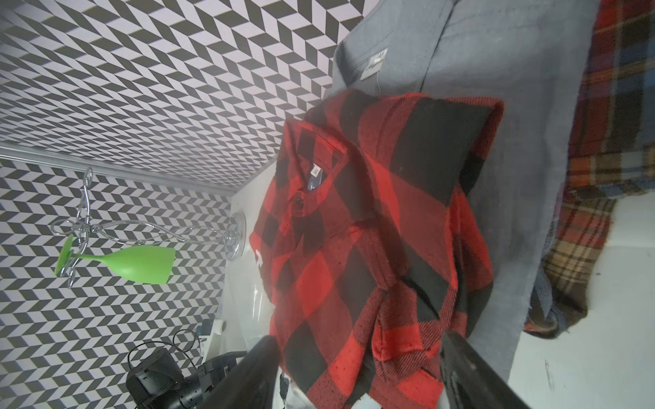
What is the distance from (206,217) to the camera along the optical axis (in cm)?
80.5

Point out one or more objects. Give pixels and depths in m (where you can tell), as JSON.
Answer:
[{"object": "plain grey-blue shirt", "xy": [496, 71], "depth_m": 0.120}, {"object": "many-coloured plaid shirt", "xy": [620, 123]}]

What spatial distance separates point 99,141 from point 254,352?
2.368 ft

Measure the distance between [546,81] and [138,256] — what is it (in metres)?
0.657

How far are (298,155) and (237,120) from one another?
0.961ft

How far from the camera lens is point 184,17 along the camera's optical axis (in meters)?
0.267

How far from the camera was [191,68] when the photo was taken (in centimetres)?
34.0

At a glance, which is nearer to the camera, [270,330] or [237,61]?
[270,330]

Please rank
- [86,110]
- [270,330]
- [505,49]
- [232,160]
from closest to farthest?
[505,49] < [270,330] < [86,110] < [232,160]

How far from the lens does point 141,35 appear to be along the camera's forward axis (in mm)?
289

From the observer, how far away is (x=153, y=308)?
681 millimetres

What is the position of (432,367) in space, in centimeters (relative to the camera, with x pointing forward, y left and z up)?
(12.2, -5.2, -7.9)

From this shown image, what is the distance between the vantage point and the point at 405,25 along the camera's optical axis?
156 millimetres

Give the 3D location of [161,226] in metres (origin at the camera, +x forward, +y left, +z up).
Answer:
(0.720, 0.548, -0.048)

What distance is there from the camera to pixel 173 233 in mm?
727

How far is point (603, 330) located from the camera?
138 mm

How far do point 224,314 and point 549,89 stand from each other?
2.701ft
